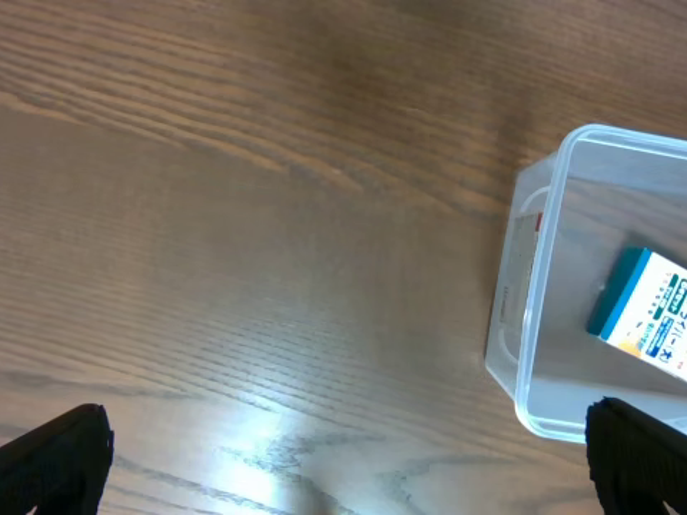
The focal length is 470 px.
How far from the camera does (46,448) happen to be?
78mm

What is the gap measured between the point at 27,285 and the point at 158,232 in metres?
0.103

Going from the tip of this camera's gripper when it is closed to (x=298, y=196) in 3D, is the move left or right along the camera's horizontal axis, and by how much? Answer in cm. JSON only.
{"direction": "left", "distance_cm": 3.7}

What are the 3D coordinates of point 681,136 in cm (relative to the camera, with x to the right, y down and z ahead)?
(27.5, -9.8, 36.2)

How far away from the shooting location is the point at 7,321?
35.1 centimetres

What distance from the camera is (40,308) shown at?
13.83 inches

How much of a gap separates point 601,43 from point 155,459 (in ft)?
1.561

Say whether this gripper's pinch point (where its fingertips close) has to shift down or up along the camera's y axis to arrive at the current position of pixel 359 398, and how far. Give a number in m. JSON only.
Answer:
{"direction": "down", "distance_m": 0.075}

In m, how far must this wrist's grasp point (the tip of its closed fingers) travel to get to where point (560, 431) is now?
0.236

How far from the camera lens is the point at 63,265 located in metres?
0.351

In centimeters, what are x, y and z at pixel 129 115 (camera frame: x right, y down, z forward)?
(-15.8, -10.6, 35.0)

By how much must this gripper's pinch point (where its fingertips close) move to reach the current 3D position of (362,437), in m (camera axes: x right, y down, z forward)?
(0.012, 0.106, 0.265)

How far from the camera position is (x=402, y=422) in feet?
1.184

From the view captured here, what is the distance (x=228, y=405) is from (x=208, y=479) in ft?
0.195

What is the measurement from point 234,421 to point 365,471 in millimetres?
109

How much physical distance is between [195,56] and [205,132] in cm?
5.7

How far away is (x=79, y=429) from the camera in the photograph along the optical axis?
8.6cm

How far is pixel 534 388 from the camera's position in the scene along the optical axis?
1.156 feet

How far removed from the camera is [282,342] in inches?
14.05

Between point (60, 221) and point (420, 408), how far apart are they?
12.02 inches

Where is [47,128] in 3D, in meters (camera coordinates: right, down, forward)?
(-0.217, -0.095, 0.349)

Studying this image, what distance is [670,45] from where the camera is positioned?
0.360 metres
